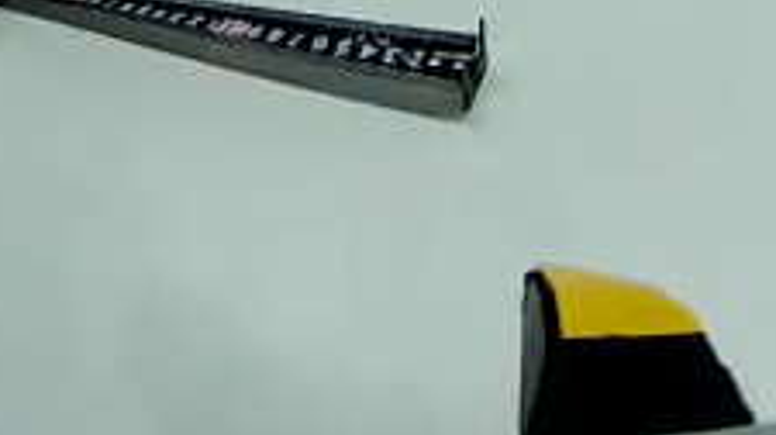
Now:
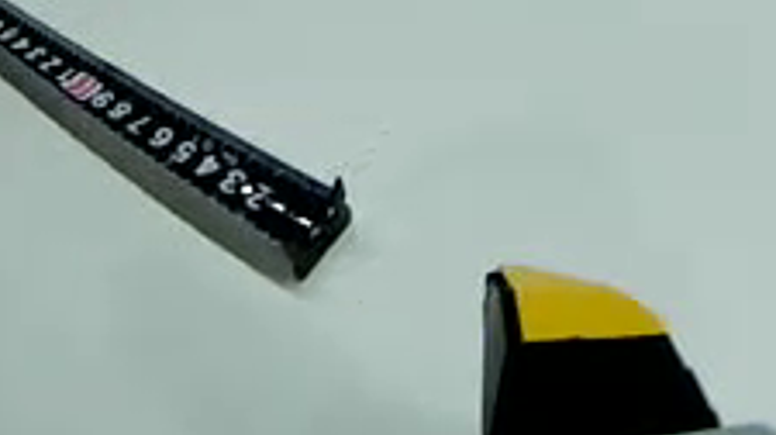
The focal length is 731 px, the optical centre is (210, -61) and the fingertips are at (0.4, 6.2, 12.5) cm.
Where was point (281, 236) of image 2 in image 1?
[447, 77]
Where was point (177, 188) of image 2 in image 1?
[343, 78]
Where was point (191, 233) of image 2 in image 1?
[359, 106]
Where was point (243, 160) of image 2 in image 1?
[394, 39]
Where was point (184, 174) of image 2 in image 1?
[350, 62]
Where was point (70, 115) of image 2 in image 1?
[229, 54]
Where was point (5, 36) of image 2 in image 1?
[140, 12]
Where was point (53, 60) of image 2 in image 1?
[196, 17]
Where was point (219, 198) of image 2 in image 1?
[385, 70]
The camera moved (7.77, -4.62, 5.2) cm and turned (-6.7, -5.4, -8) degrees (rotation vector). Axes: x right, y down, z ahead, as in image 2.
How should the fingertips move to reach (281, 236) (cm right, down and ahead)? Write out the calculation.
Same point in image 1: (447, 77)
Lens distortion: significant, but it mostly cancels in the depth
With the camera's turn undone = (447, 77) rotated by (6.7, 5.4, 8) degrees = (504, 30)
Disparity in x = 504 - 281 = 223 px
Pixels from centre = 504 - 210 = 294 px
Depth = (focal length * move right - pixels from centre * move ahead) / disparity = (731 * 7.77 - 294 * 5.2) / 223 = (5679.87 - 1528.8) / 223 = 4151.07 / 223 = 18.6 cm
Right of the camera ≈ 1.9 cm
Down from the camera ≈ 8.1 cm
From the fingertips = (right, down, depth) - fingertips = (1.9, 8.1, 18.6) - (0.4, 6.2, 12.5) = (1.5, 1.9, 6.1) cm
Would closing now pinch that exact spot? no
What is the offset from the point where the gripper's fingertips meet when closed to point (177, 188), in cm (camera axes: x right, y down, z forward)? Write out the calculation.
Same point in image 1: (343, 78)
Lens distortion: small
With the camera's turn undone = (343, 78) rotated by (6.7, 5.4, 8) degrees = (398, 15)
Disparity in x = 398 - 177 = 221 px
Pixels from centre = 398 - 210 = 188 px
Depth = (focal length * move right - pixels from centre * move ahead) / disparity = (731 * 7.77 - 188 * 5.2) / 221 = (5679.87 - 977.6) / 221 = 4702.27 / 221 = 21.3 cm
Right of the camera ≈ -1.0 cm
Down from the camera ≈ 7.6 cm
From the fingertips = (right, down, depth) - fingertips = (-1.0, 7.6, 21.3) - (0.4, 6.2, 12.5) = (-1.4, 1.4, 8.8) cm
Would closing now pinch that exact spot? no
